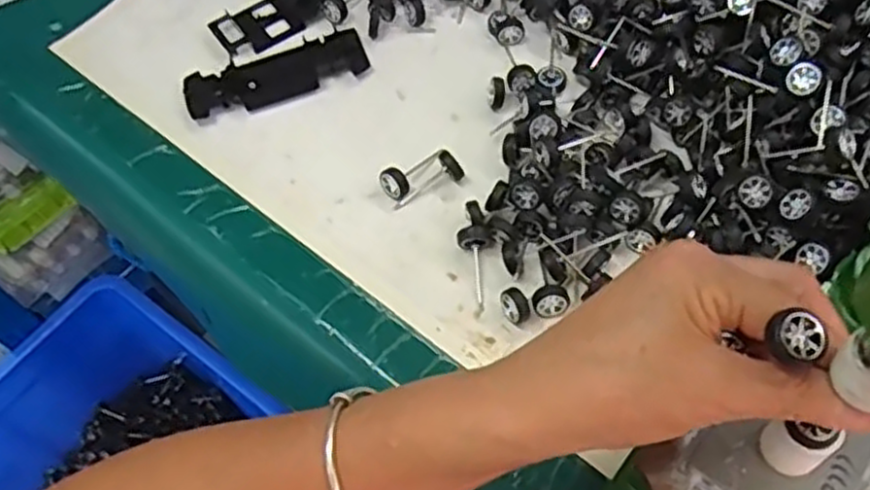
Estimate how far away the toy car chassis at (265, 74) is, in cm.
53.6
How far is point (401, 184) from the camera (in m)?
0.46
